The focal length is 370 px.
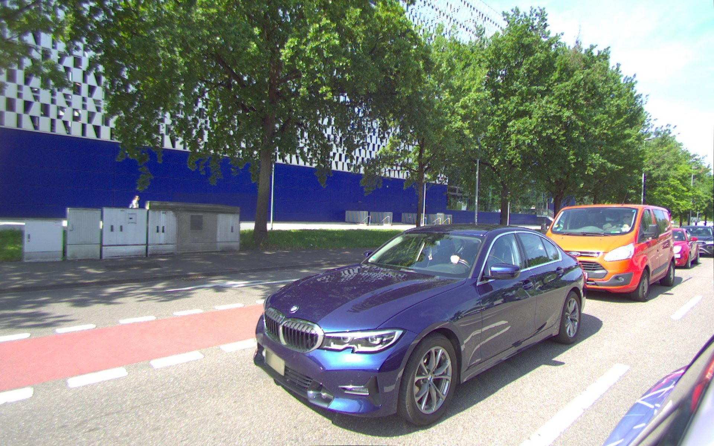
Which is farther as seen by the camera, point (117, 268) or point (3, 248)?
point (3, 248)

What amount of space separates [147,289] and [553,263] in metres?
7.42

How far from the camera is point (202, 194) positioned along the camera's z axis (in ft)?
88.0

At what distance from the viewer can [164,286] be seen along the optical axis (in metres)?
7.89

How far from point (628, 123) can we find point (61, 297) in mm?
35340

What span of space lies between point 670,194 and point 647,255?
6060 centimetres

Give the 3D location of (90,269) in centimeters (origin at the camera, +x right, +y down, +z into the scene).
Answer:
(-659, 122, 931)

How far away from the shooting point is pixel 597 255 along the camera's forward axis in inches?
284

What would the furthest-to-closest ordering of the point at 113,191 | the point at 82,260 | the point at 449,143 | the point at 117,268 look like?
the point at 113,191, the point at 449,143, the point at 82,260, the point at 117,268

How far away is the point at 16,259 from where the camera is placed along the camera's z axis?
9609 millimetres

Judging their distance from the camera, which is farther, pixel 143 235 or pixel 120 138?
pixel 120 138

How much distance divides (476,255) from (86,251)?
36.6ft

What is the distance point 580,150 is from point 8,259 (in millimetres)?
27815

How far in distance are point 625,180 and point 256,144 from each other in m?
35.9

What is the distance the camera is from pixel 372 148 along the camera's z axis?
123ft

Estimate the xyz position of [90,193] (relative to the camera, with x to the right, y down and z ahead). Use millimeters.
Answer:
(-15964, -1500, 22524)

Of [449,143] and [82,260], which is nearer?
[82,260]

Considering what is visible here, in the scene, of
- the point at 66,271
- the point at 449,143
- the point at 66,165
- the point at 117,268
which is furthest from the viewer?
the point at 66,165

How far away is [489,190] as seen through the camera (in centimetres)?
2503

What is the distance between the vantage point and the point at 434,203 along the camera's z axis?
44402mm

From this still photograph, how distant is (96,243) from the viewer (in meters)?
10.6

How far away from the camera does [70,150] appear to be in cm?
2182

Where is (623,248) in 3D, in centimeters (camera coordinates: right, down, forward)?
(518, 55, 704)
